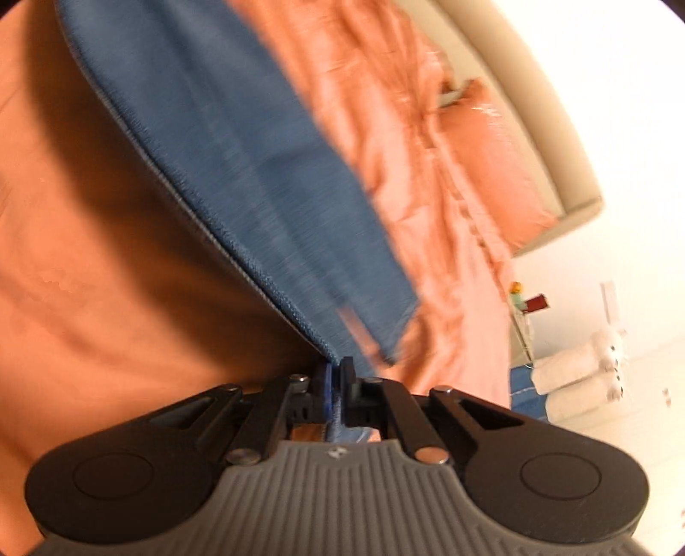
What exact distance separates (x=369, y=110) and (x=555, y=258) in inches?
51.61

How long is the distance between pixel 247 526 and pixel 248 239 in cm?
24.0

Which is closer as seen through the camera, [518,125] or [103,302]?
[103,302]

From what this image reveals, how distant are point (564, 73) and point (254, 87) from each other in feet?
4.432

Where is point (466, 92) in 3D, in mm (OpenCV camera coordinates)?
(498, -764, 1016)

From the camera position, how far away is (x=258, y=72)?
1.224ft

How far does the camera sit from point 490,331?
0.672 metres

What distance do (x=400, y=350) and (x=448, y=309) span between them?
15.6cm

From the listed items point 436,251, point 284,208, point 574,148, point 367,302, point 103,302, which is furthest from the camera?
point 574,148

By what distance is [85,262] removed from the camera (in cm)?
15.0

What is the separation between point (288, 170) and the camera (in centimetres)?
34.3

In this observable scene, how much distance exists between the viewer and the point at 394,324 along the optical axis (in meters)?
0.392

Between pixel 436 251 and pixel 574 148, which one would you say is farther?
pixel 574 148

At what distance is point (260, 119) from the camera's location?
342 mm

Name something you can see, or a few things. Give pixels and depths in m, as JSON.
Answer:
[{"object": "sheet", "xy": [107, 257], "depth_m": 0.163}]

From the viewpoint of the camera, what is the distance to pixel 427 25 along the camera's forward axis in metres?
0.945

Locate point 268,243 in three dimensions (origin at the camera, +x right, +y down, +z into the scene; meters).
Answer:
(-0.061, -0.037, 0.271)

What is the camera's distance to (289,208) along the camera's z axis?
1.037 feet
